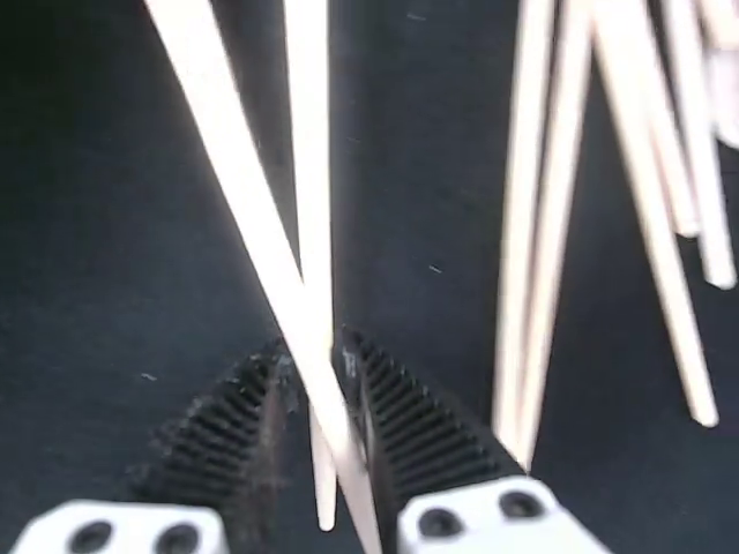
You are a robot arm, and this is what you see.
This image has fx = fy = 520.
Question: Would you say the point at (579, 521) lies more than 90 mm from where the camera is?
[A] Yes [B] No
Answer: A

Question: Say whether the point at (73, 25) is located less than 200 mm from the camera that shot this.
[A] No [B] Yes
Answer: B

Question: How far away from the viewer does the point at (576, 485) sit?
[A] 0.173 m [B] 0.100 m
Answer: A

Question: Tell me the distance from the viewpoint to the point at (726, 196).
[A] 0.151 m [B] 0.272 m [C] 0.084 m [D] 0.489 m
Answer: A

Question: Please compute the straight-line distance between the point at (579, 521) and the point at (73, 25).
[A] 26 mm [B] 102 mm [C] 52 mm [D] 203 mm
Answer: D

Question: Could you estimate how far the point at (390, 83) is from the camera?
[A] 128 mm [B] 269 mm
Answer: A

